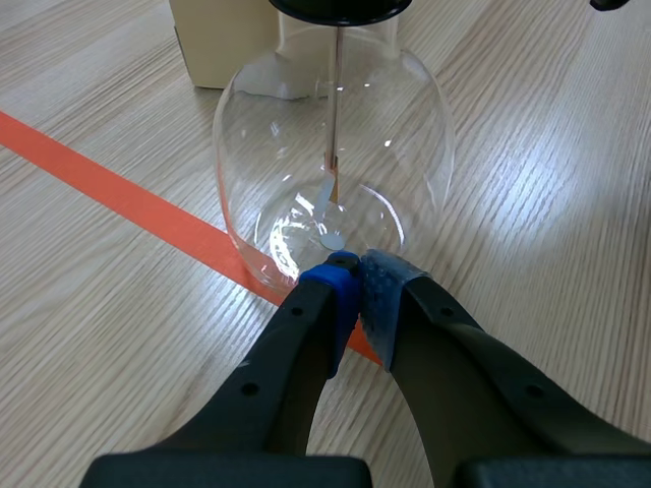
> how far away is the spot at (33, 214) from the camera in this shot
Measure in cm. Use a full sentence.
Measured from the camera, the spot at (33, 214) is 20.8 cm away.
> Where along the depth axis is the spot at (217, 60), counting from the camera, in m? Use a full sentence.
The range from the camera to the spot at (217, 60) is 0.254 m.
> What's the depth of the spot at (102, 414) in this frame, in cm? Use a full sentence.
From the lens, the spot at (102, 414) is about 15.5 cm away.
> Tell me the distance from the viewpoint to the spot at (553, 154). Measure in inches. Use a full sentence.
The camera sees the spot at (553, 154) at a depth of 9.1 in.
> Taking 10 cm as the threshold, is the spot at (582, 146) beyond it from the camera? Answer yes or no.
Yes.
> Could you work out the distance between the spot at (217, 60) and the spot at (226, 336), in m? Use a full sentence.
A straight line from the spot at (217, 60) to the spot at (226, 336) would be 0.181 m long.
